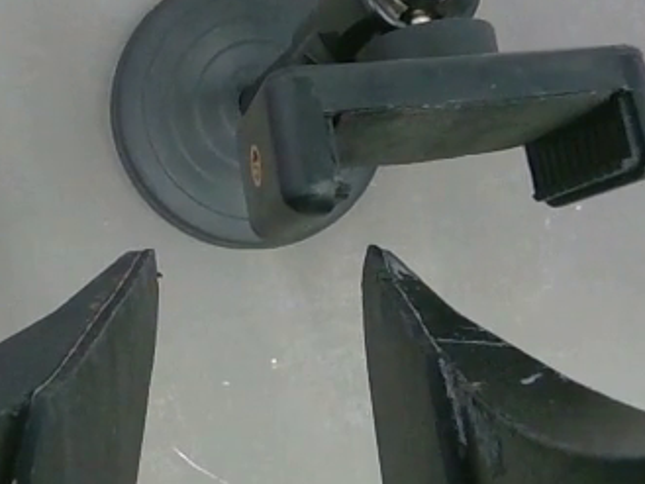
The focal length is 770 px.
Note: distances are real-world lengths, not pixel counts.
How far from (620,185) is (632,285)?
0.773 ft

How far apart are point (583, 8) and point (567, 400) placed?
316 millimetres

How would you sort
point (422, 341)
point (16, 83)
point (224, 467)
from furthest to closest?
point (224, 467), point (16, 83), point (422, 341)

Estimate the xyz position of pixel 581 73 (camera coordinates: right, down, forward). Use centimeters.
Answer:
(4.5, -3.0, 13.6)

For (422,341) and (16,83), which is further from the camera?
(16,83)

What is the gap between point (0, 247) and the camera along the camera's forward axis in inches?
11.24

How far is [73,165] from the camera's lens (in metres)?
0.292

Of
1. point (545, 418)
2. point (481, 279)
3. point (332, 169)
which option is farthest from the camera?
point (481, 279)

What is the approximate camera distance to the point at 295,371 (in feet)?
1.050

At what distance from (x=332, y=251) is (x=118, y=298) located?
21.3 cm

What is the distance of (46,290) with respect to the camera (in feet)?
0.954

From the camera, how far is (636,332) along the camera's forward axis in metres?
0.365

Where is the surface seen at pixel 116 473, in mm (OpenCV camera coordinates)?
(-29, 33, 110)

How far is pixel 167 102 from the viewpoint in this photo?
0.289m

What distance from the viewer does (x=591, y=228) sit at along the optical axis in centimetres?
35.8

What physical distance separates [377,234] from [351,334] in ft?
0.141

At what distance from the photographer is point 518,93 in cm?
13.2

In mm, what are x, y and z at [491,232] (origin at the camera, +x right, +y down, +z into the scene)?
(73, -5, 344)

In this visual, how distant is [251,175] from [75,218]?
18.3 centimetres

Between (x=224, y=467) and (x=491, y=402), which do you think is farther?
(x=224, y=467)

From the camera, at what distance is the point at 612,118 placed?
0.467ft

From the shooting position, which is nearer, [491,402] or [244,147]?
[491,402]

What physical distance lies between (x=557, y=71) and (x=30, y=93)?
0.219 meters
